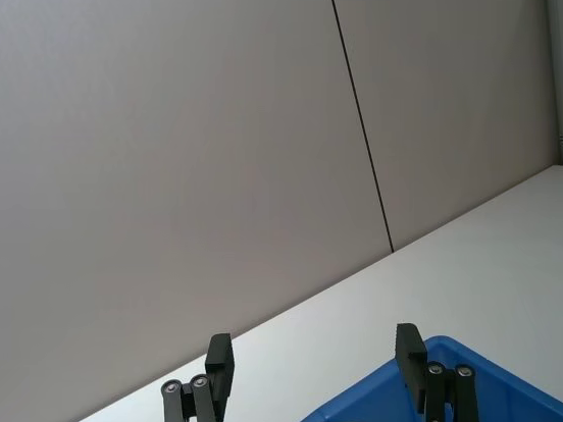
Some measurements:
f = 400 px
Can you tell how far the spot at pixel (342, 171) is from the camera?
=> 0.582 meters
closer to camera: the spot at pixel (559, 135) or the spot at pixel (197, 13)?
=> The spot at pixel (197, 13)
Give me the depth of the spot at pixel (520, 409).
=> 0.271 meters
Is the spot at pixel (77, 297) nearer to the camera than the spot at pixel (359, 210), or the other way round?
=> The spot at pixel (77, 297)
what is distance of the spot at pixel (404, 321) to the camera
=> 0.480 meters
